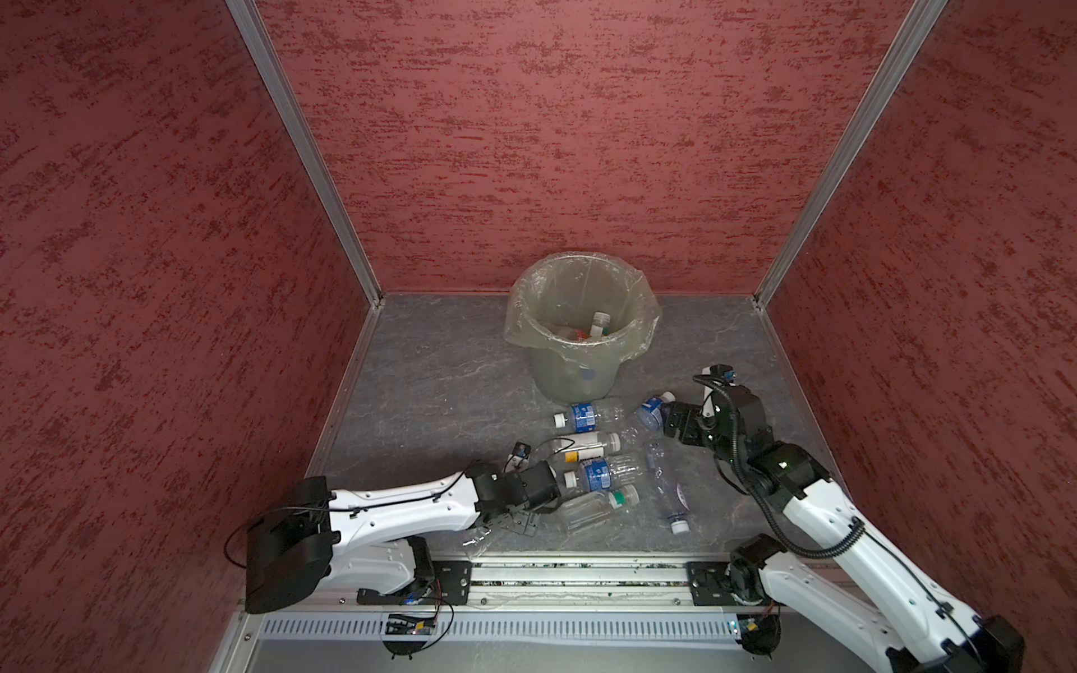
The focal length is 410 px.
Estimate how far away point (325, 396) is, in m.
1.028
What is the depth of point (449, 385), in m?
1.045
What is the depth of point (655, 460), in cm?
91.4
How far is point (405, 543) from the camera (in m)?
0.656
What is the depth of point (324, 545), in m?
0.415
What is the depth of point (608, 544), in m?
0.809
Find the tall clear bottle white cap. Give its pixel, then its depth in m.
(672, 482), 0.885 m
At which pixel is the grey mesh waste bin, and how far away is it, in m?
(579, 317), 1.021 m
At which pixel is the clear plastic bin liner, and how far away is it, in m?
(587, 310), 1.010 m
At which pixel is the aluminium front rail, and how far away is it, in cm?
(500, 581), 77.7 cm
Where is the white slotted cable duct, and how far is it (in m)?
(496, 626), 0.725 m
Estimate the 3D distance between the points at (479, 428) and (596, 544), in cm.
36.2
